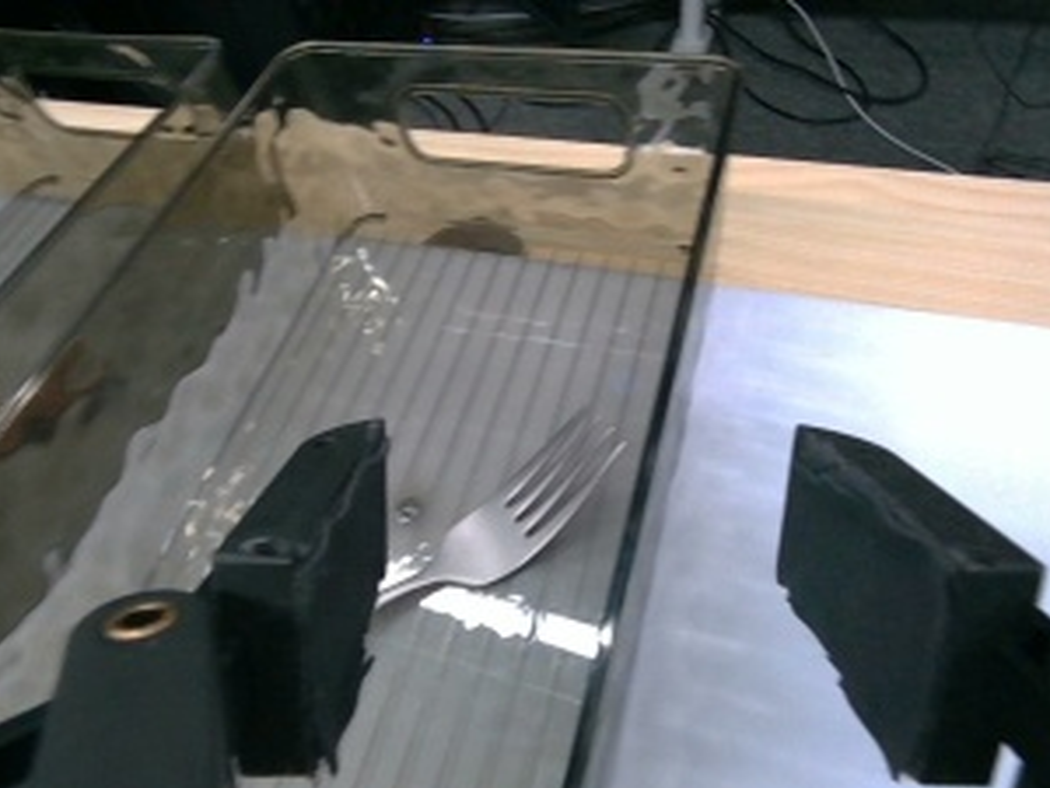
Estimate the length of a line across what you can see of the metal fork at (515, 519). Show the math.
Actual span ≈ 7.2 cm
Edge pixels: (444, 582), (618, 431)
Apparent span = √((618 − 444)² + (582 − 431)²) = 230 px
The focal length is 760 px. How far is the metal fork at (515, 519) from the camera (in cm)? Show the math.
Distance from the camera = focal length × actual span / apparent span = 760 × 7.2 / 230 = 23.8 cm
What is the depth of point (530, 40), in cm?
157.3
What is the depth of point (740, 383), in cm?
24.6
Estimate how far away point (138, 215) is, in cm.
24.4
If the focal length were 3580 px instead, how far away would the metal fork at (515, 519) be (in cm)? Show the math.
Distance from the camera = focal length × actual span / apparent span = 3580 × 7.2 / 230 = 112.1 cm
